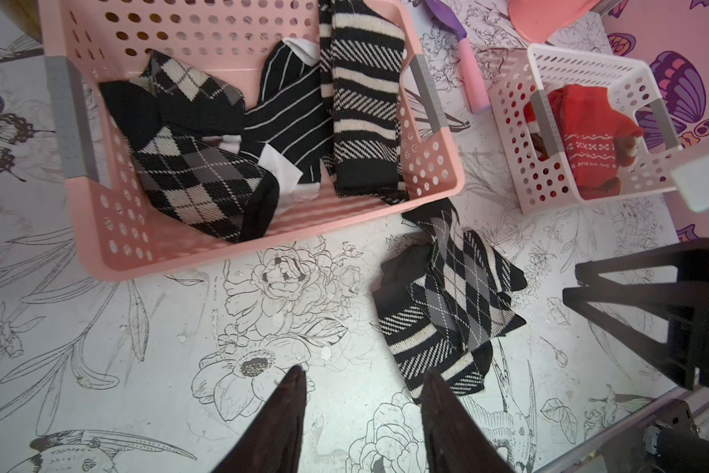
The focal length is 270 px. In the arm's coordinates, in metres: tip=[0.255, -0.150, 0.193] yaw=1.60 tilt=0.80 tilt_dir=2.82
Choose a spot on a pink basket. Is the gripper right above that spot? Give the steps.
Pink basket: at (101, 35)
Spot straight below the gripper: (302, 336)
Error right in the picture ≈ -0.182 m
Error up in the picture ≈ 0.227 m
Picture right, in the arm's axes = (cos(yaw), sin(yaw)) = (cos(1.60), sin(1.60)) = (-0.029, 1.000)
Picture up, in the arm's axes = (-sin(yaw), cos(yaw)) = (-1.000, -0.029)
Move = error right × picture right + error up × picture up = -0.182 × (-0.029, 1.000) + 0.227 × (-1.000, -0.029) = (-0.222, -0.189) m
Target = tip + move = (0.255, -0.150) + (-0.222, -0.189) = (0.033, -0.339) m
Distance to move = √((-0.222)² + (-0.189)²) = 0.292 m
Lined up (within 0.02 m)? 0.292 ≥ 0.02, so no
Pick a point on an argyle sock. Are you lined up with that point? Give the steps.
Argyle sock: at (471, 273)
Spot straight below the gripper: (302, 336)
Error right in the picture ≈ 0.187 m
Error up in the picture ≈ 0.062 m
Picture right, in the arm's axes = (cos(yaw), sin(yaw)) = (cos(1.60), sin(1.60)) = (-0.029, 1.000)
Picture up, in the arm's axes = (-sin(yaw), cos(yaw)) = (-1.000, -0.029)
Move = error right × picture right + error up × picture up = 0.187 × (-0.029, 1.000) + 0.062 × (-1.000, -0.029) = (-0.067, 0.185) m
Target = tip + move = (0.255, -0.150) + (-0.067, 0.185) = (0.188, 0.035) m
Distance to move = √((-0.067)² + 0.185²) = 0.197 m
Lined up (within 0.02 m)? 0.197 ≥ 0.02, so no
